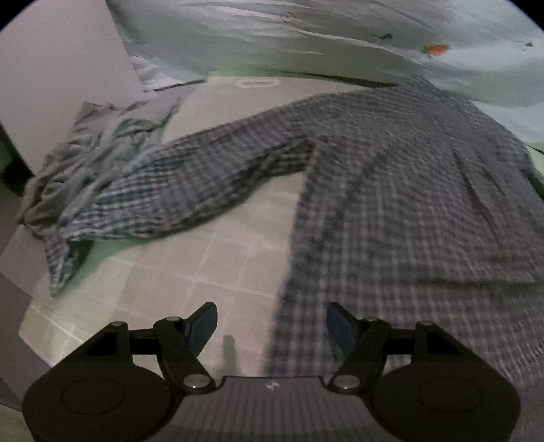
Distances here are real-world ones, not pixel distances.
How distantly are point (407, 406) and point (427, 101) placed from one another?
0.524 meters

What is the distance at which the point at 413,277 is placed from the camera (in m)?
0.193

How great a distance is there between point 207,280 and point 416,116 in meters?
0.402

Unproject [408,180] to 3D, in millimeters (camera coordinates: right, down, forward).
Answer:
(156, -76, 249)

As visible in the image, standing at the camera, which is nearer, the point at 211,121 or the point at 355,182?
the point at 355,182

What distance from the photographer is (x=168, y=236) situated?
0.239m

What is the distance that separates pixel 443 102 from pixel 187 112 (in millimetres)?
517

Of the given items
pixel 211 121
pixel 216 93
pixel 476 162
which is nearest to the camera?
pixel 476 162

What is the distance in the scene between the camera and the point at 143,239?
23.9cm

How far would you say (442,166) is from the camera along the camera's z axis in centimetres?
26.9

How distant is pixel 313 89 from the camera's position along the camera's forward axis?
441 mm

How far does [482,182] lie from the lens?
255 millimetres

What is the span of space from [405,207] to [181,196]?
234 mm

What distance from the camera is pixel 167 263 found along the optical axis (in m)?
0.220

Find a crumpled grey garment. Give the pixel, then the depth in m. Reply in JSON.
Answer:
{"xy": [88, 159], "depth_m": 0.267}

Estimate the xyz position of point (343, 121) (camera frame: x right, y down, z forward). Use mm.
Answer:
(104, -180, 321)

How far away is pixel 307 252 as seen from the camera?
0.677ft

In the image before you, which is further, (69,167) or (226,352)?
(69,167)
